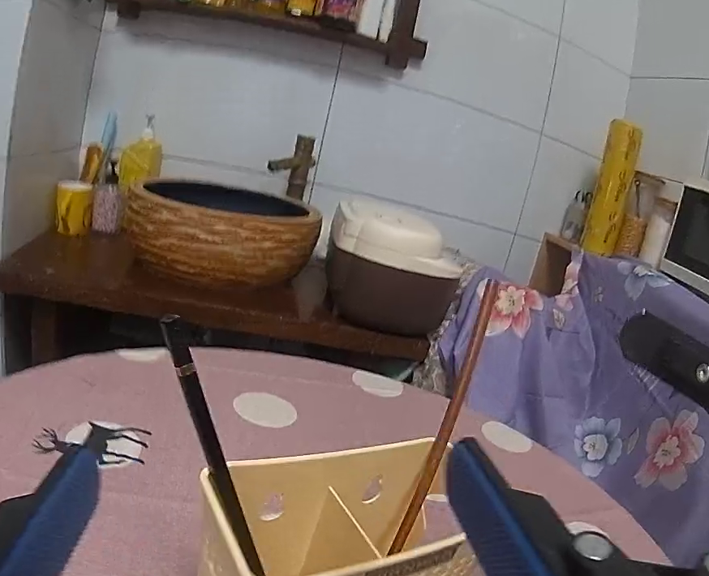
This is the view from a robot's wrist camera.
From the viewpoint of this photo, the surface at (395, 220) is 85 cm away.
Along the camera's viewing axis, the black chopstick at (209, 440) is 19 cm out.
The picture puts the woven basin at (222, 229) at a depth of 78 cm.
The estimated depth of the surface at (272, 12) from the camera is 99 cm.
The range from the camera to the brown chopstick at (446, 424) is 27 cm.
